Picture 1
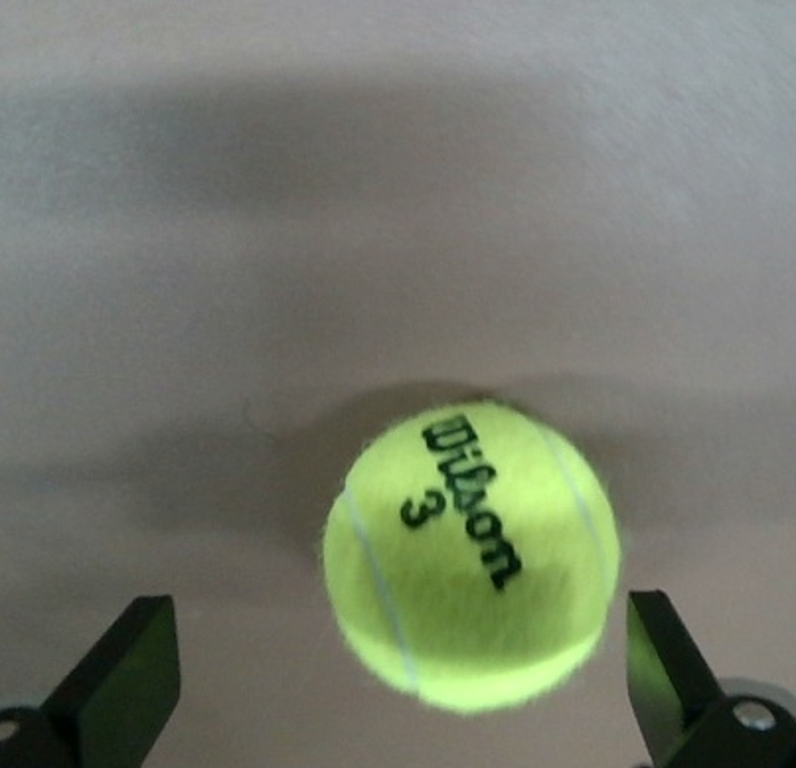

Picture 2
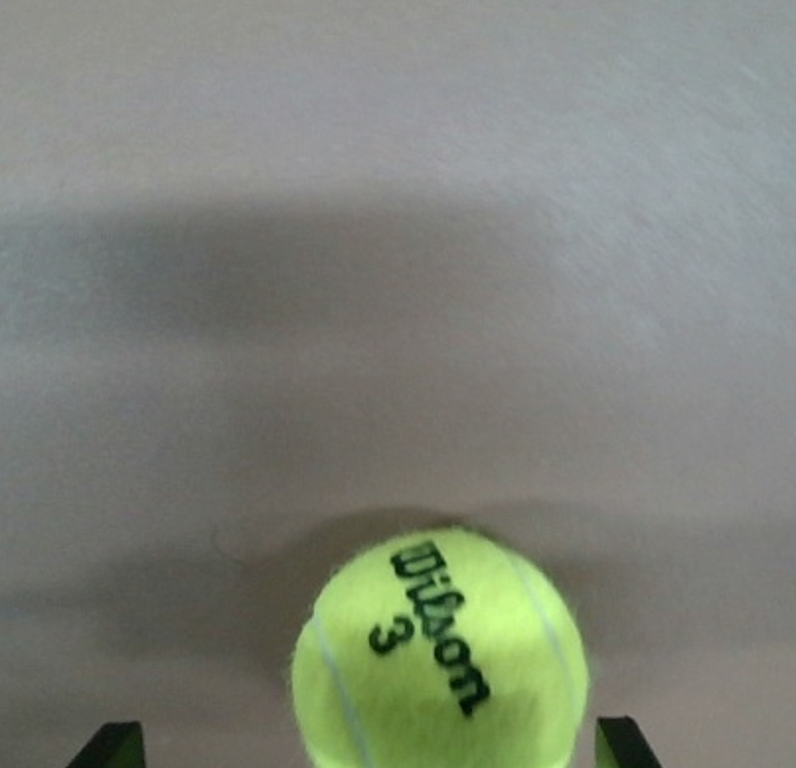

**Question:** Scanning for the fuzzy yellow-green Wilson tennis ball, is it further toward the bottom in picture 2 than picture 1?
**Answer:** Yes.

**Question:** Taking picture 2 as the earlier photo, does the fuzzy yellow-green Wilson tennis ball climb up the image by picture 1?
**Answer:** Yes.

